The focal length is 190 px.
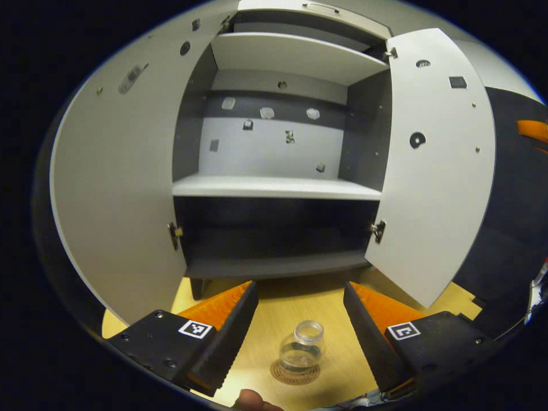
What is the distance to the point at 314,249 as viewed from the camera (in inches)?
17.26

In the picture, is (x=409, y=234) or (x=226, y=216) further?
(x=226, y=216)

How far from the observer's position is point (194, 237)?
1.508 feet

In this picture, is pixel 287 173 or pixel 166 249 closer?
pixel 166 249

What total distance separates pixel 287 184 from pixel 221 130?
321mm

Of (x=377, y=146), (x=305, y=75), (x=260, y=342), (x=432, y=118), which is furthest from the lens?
(x=305, y=75)

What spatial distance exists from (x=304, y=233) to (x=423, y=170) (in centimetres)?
37.3

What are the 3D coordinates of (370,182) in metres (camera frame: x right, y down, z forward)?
(0.252, -0.071, 0.427)

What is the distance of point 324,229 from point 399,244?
10.85 inches

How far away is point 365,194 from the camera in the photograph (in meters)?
0.355

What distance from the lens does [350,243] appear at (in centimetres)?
46.1

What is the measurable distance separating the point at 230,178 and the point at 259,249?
203 mm

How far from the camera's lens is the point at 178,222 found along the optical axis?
319mm

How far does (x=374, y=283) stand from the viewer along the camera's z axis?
1.442ft

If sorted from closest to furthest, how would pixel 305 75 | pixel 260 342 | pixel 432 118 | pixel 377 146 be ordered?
pixel 432 118 → pixel 260 342 → pixel 377 146 → pixel 305 75

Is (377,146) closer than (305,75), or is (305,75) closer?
(377,146)

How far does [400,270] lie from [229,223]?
497mm

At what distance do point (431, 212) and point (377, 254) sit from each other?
17.6 centimetres

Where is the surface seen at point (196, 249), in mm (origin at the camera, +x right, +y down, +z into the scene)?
(-195, 119, 411)

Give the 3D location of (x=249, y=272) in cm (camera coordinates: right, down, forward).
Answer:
(-5.3, 15.2, 34.7)

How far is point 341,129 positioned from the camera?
21.97 inches

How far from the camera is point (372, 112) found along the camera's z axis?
15.55 inches

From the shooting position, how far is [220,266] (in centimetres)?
35.9
